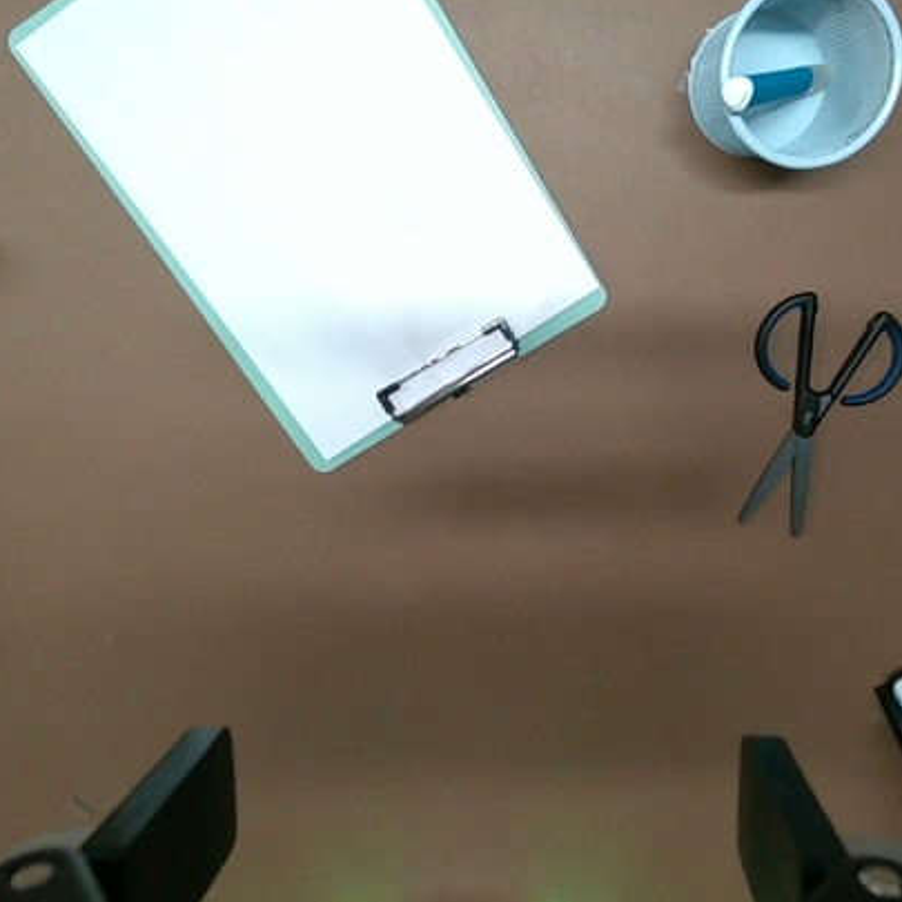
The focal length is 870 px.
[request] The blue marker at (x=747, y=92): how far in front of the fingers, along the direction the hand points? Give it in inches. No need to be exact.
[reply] Looks like 11 inches.
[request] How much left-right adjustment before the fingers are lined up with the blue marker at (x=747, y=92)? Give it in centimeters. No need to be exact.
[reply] 11 centimeters right to line up with the blue marker at (x=747, y=92).
